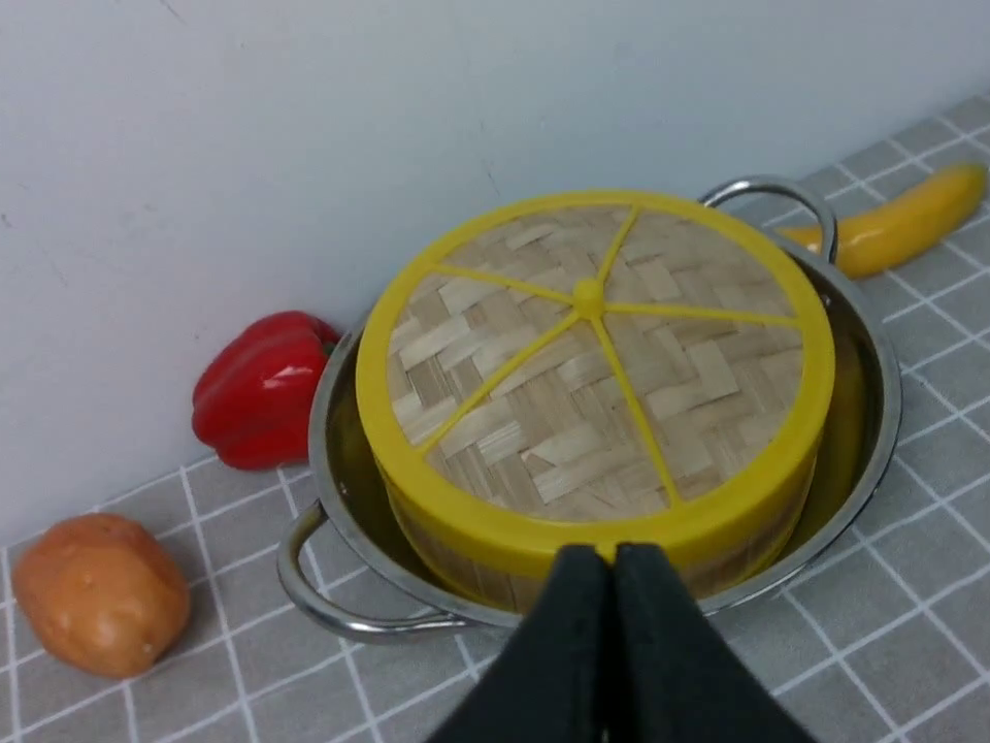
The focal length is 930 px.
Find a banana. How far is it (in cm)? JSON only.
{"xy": [891, 233], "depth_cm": 57.8}
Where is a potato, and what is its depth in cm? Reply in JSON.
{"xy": [98, 579], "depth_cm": 41.3}
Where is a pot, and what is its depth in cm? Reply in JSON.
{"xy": [859, 434], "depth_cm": 43.2}
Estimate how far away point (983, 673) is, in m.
0.403
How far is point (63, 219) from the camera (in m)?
0.417
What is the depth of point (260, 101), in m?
0.435
